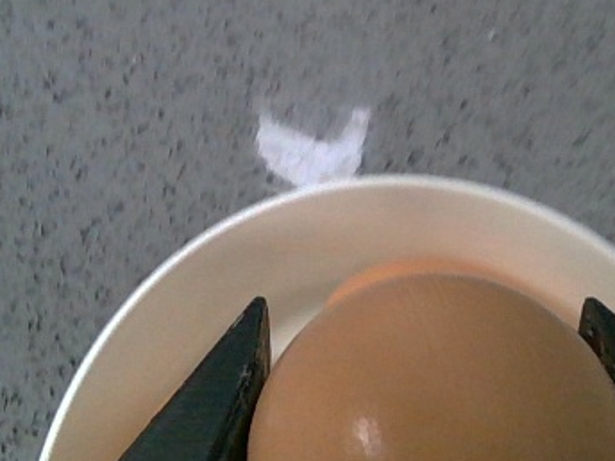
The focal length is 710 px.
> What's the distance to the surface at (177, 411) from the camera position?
0.077 m
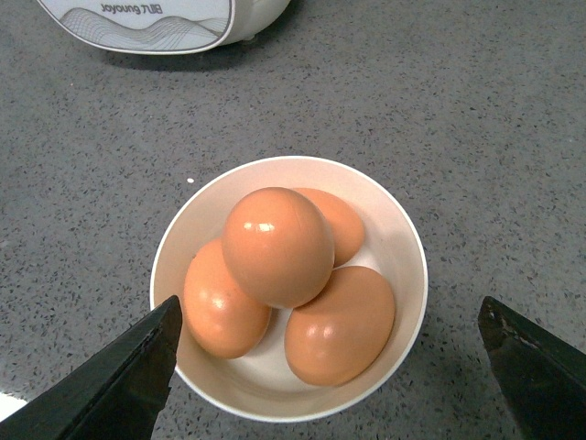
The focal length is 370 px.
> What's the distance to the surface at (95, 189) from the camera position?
0.246 m
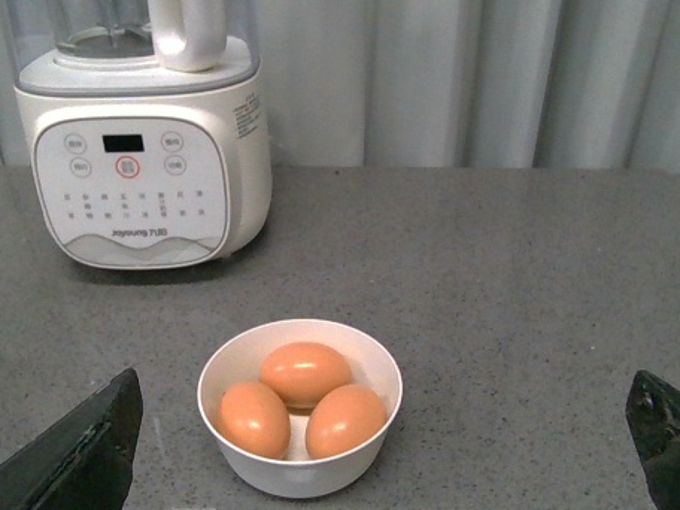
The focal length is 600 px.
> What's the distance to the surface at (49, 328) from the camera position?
0.467 m
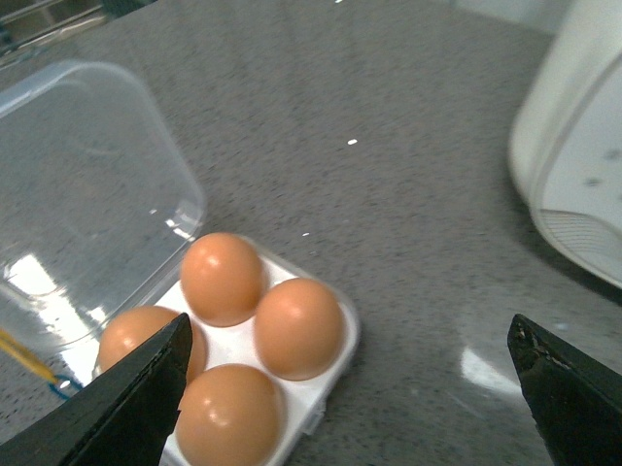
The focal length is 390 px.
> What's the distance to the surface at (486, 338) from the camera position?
0.202 m
